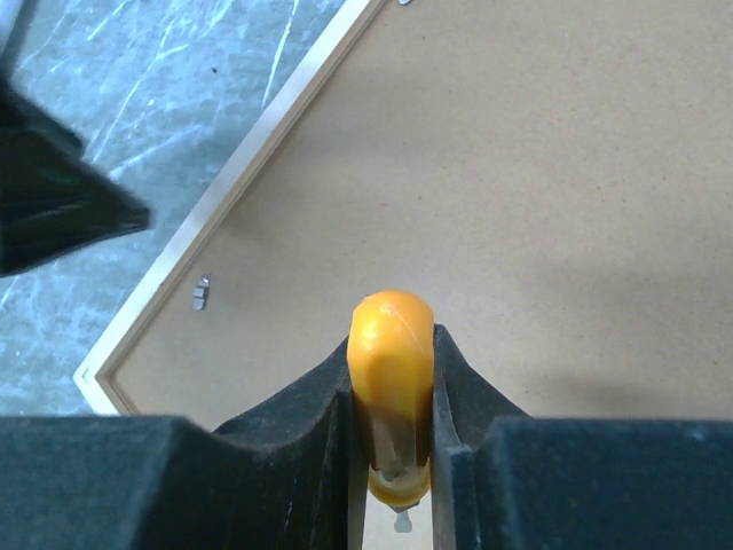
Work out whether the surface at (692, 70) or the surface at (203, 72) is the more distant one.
The surface at (203, 72)

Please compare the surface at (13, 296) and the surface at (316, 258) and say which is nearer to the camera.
The surface at (316, 258)

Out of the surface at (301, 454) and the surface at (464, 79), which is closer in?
The surface at (301, 454)

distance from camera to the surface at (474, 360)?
Approx. 234 millimeters

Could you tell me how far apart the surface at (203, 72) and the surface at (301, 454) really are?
Approx. 370 millimeters

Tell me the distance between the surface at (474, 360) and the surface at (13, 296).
Approx. 365 millimeters

